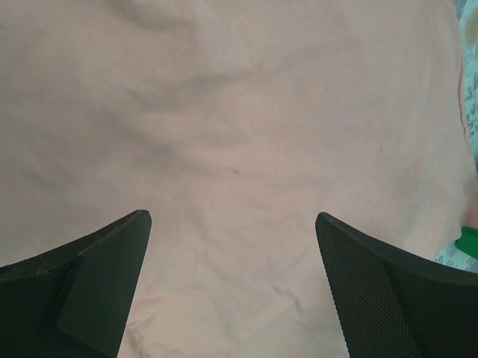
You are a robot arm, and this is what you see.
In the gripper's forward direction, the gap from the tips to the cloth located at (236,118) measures 0.097 metres.
